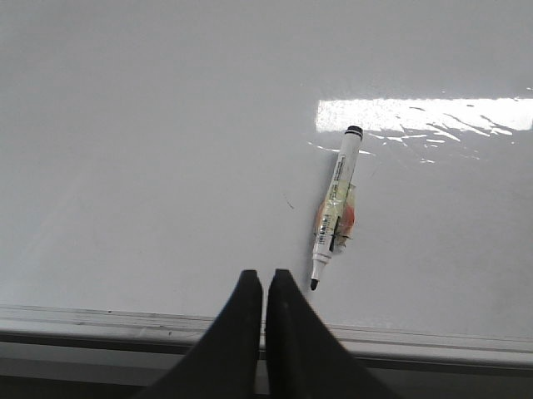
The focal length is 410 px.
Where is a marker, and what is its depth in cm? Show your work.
Position in the image: (331, 214)
Edges: (311, 286), (357, 127)
Apparent span = √((357 - 311)² + (286 - 127)²) = 166 px
Actual span ≈ 13.3 cm
Depth = focal length × actual span / apparent span = 410 × 13.3 / 166 = 32.8 cm
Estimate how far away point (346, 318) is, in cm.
30.9
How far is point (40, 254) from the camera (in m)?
0.32
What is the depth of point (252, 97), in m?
0.38
